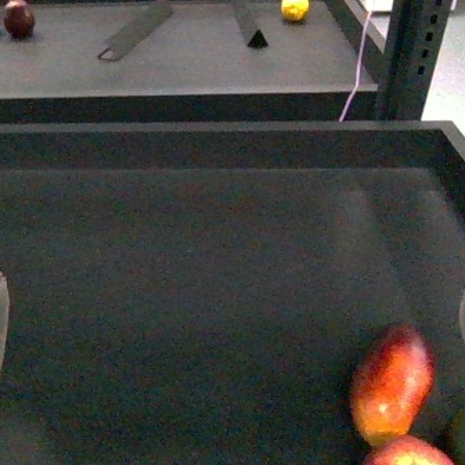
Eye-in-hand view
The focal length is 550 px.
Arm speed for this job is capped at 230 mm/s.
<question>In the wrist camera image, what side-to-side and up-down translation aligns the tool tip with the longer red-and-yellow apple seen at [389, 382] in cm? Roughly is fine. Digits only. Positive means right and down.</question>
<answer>(16, 32)</answer>
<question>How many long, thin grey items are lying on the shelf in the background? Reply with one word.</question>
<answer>Two</answer>
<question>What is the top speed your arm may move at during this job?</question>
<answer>Your arm may move at up to 230 mm/s.</answer>
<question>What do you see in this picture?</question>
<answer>Reddish fruit-like items sit at the lower right of a dark, raised-edge surface, with a shelf holding a few more objects behind it.</answer>
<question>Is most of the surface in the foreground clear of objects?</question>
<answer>Yes, most of the foreground surface is empty.</answer>
